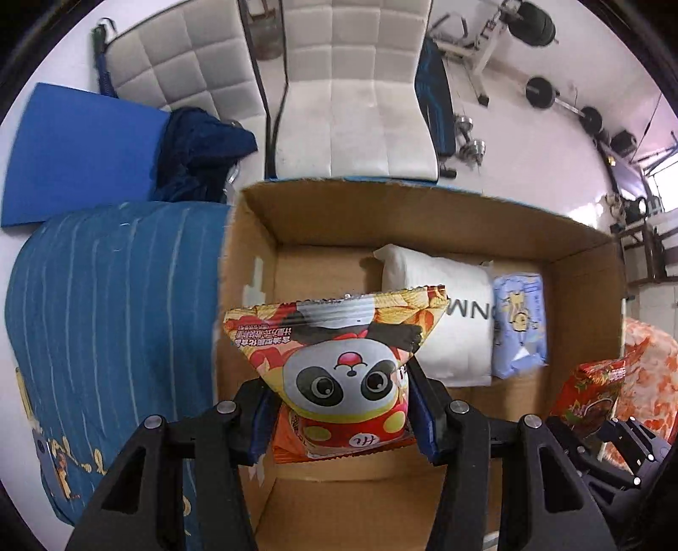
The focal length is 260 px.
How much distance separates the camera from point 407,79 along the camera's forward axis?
593 mm

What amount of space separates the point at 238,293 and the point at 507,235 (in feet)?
0.683

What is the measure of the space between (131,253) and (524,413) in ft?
1.605

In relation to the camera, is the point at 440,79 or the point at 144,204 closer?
the point at 144,204

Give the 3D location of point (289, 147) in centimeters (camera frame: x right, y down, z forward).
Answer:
(-12.9, -35.4, 57.2)

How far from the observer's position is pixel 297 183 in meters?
0.133

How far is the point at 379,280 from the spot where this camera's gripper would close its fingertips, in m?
0.118

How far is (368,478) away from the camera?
0.214m

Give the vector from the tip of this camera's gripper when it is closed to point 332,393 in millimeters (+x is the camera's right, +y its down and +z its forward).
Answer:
(-3, -2, -53)

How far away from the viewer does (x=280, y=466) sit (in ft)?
0.695

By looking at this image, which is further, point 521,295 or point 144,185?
point 144,185

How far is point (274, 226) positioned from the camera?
18.9 cm

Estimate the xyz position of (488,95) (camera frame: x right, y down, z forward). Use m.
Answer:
(0.965, -1.269, 1.138)

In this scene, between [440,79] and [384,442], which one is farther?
[440,79]

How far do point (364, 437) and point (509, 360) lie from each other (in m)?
0.181

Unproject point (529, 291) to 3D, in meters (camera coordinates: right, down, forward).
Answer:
(0.179, 0.003, 0.201)

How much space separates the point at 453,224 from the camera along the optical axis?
0.579 feet

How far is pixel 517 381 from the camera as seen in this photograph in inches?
9.03

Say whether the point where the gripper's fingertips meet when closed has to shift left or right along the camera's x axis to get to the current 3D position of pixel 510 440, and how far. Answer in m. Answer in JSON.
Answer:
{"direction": "right", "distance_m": 0.055}

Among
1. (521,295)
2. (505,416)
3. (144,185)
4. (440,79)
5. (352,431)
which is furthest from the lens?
(440,79)

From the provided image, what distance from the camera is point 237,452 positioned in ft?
0.198

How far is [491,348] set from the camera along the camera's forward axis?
0.619ft

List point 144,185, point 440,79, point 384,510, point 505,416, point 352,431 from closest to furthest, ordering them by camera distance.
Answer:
1. point 352,431
2. point 384,510
3. point 505,416
4. point 144,185
5. point 440,79

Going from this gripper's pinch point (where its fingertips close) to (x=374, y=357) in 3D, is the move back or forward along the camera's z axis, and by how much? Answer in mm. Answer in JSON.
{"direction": "back", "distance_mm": 51}

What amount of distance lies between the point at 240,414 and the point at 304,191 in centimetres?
11.9

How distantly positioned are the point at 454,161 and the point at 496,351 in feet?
3.714

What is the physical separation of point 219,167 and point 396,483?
0.692m
